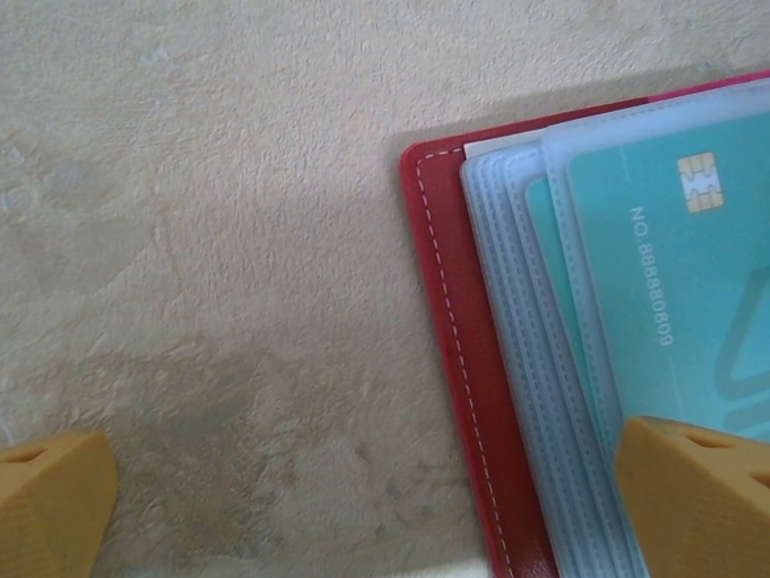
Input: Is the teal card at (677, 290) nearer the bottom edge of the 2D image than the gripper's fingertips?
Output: nope
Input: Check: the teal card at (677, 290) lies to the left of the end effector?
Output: nope
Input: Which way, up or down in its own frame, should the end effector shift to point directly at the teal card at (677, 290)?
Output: up
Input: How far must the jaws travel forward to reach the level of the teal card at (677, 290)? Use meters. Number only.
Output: 0.017
